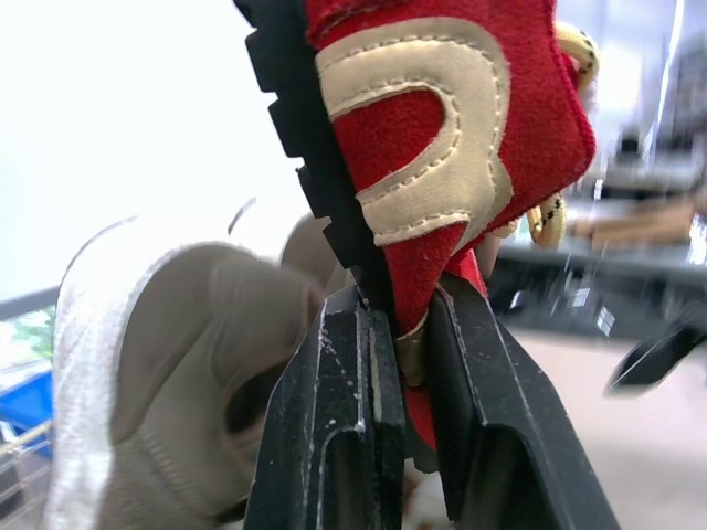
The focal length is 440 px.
> i need the depth for pixel (x=359, y=310)
Give it in inches.
About 2.9 inches.
> Camera-to-pixel (x=537, y=85) range? Give it in inches.
It's 2.6 inches away.
> So how far is pixel (x=537, y=85) from pixel (x=404, y=136)? Give it in inches.
I get 0.8 inches.
> Straight-line distance, pixel (x=340, y=128) to pixel (x=471, y=289)? Give it in inches.
Straight line: 1.4 inches.
> From where this photo was taken, how far away is pixel (x=340, y=128)? Give it in inches.
Looks like 2.6 inches.
> Depth estimate for pixel (x=401, y=295), please. Give it in inches.
Somewhere near 2.9 inches.
